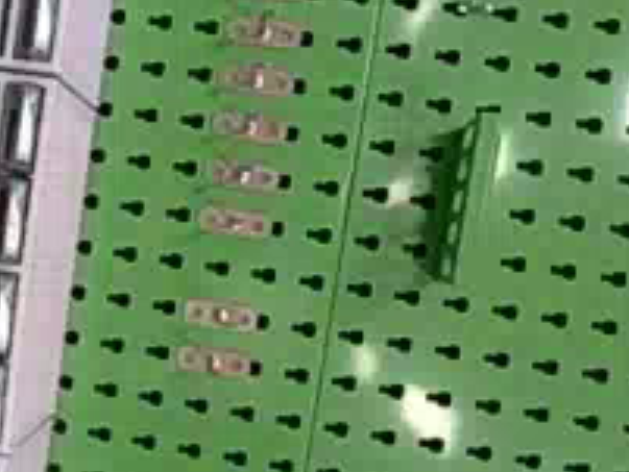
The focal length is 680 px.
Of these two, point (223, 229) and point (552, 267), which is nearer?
point (223, 229)

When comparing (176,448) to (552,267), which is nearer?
(176,448)

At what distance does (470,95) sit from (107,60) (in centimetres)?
38.3

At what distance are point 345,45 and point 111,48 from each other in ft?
0.819

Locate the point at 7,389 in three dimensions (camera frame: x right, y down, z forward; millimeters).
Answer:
(-266, 134, 545)

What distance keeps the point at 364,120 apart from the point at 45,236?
34.8 cm

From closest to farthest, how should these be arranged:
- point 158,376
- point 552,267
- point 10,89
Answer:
point 10,89 → point 158,376 → point 552,267

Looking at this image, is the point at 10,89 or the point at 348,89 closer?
the point at 10,89

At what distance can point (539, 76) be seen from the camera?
2.459 feet

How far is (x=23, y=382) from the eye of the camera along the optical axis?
57.2 cm

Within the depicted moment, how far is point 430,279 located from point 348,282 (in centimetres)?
8.3

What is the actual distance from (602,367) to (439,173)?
0.257 metres

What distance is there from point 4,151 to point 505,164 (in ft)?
1.621

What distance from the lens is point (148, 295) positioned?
708mm

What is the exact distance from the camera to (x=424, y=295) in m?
0.735

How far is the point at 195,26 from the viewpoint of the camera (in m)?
0.727

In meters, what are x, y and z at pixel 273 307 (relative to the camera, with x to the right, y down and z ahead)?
(-0.045, 0.077, 0.720)

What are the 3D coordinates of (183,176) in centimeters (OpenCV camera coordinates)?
(-14.1, -6.3, 71.3)

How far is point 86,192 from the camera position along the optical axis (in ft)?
2.304

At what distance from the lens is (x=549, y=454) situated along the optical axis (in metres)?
0.743

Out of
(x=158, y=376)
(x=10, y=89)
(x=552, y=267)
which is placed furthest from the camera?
(x=552, y=267)

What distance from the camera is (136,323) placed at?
0.706 metres

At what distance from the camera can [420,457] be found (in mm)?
732
